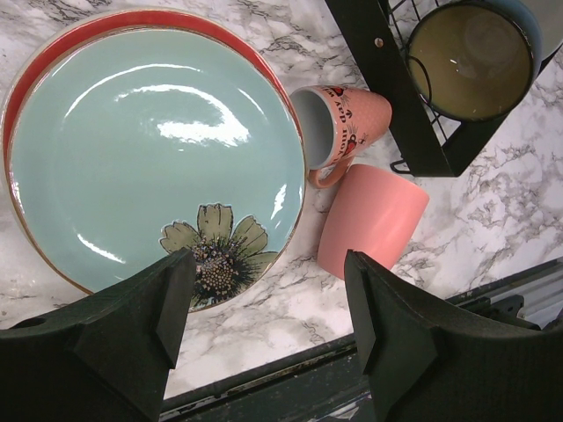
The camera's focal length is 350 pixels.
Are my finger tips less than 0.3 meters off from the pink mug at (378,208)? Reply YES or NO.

YES.

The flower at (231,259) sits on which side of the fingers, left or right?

From the hand's current position, the flower at (231,259) is to the left.

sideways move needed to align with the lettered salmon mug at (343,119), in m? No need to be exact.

The left/right gap between the gripper fingers and the lettered salmon mug at (343,119) measures 0.05 meters to the right.

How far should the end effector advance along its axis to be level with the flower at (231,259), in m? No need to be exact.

The approach depth from the fingertips to the flower at (231,259) is about 0.07 meters.

